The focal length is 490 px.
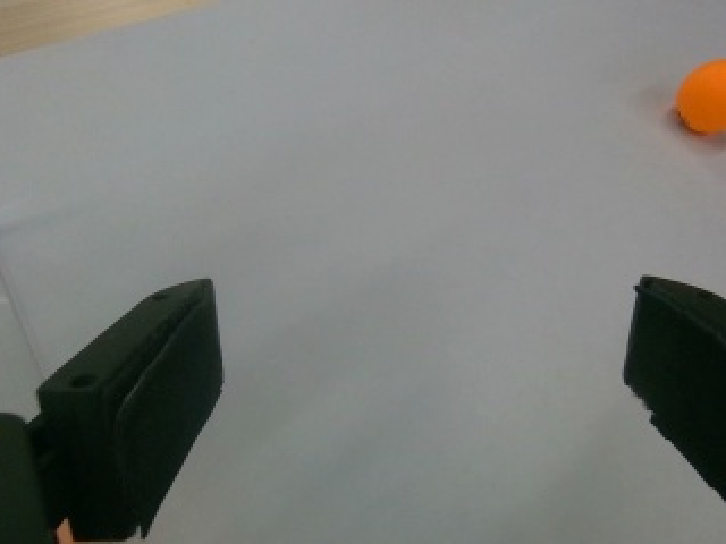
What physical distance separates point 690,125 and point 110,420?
0.332 m

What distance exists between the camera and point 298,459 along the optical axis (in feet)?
0.580

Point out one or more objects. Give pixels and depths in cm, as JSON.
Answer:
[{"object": "loose ball", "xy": [718, 96], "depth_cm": 26.5}]

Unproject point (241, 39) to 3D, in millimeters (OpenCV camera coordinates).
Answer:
(-73, -139, 295)

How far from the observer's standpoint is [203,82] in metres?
0.273

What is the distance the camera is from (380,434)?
0.184 metres

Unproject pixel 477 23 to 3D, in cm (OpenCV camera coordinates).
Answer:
(7.7, -16.8, 32.9)

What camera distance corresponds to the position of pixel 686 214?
25.6 centimetres

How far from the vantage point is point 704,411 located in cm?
6.4

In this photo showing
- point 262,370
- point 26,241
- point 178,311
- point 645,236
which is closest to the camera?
point 178,311

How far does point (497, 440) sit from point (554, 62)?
25.0 centimetres

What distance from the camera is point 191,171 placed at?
9.46 inches

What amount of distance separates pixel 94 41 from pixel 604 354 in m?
0.314

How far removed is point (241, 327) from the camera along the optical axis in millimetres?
201

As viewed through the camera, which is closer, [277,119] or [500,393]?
[500,393]

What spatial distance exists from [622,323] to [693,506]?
0.249ft

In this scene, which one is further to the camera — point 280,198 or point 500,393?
point 280,198

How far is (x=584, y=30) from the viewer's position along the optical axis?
0.339 metres
